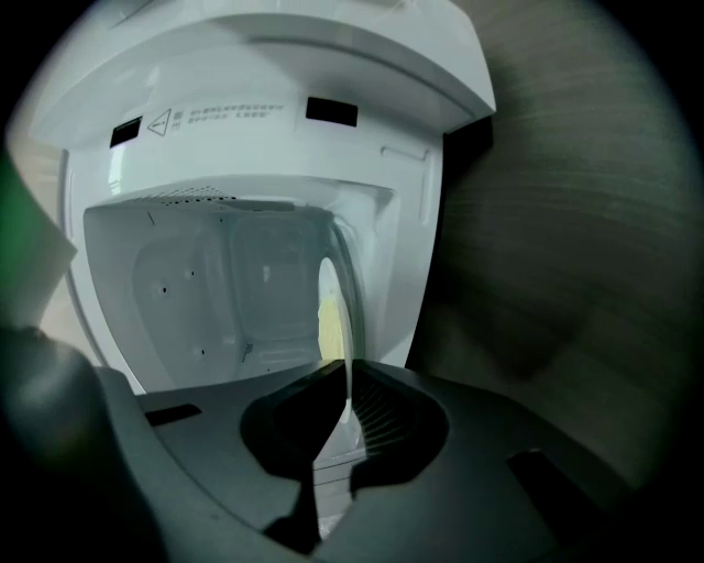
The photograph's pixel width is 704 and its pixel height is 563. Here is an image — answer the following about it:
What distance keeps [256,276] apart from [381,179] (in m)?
0.263

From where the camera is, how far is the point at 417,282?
8.8 cm

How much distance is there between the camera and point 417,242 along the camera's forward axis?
80 millimetres

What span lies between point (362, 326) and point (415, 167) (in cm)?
10.2

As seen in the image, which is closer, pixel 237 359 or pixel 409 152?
pixel 409 152

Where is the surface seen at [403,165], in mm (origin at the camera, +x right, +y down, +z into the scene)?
(24, -53, 66)

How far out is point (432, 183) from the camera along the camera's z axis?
2.82 inches

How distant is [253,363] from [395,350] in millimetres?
295

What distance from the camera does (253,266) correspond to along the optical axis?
0.835 feet

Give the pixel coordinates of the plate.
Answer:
(331, 313)

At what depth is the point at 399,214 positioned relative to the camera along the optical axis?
0.074 meters

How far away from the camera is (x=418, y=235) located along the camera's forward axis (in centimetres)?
7.9

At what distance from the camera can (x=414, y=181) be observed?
0.069 metres

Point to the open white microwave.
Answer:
(276, 120)

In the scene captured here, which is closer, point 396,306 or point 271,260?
point 396,306

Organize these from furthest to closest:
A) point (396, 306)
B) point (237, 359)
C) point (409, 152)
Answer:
1. point (237, 359)
2. point (396, 306)
3. point (409, 152)

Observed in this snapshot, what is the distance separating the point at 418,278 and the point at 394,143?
0.069 m

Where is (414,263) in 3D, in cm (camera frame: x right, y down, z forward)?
(3.3, -0.9, 8.4)

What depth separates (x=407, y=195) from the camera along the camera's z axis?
2.80 inches
